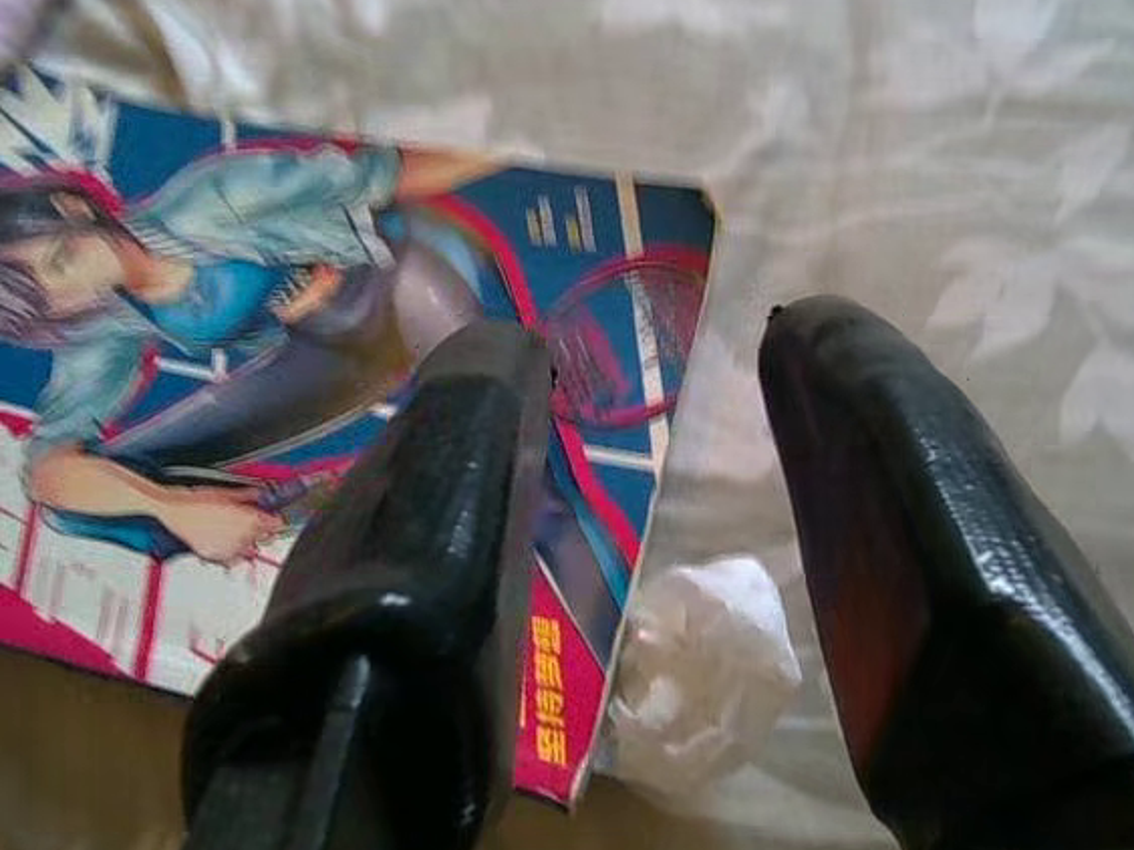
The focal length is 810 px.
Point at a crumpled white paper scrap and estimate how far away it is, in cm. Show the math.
Pixel: (699, 671)
Opposite edges: (618, 661), (792, 702)
Span in the image = √((792 - 618)² + (702 - 661)²) = 179 px
Physical span ≈ 3.6 cm
Distance from the camera = focal length × physical span / span in the image = 810 × 3.6 / 179 = 16.3 cm
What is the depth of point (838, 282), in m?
0.213
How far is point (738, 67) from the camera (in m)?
0.243
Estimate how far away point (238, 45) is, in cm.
24.6
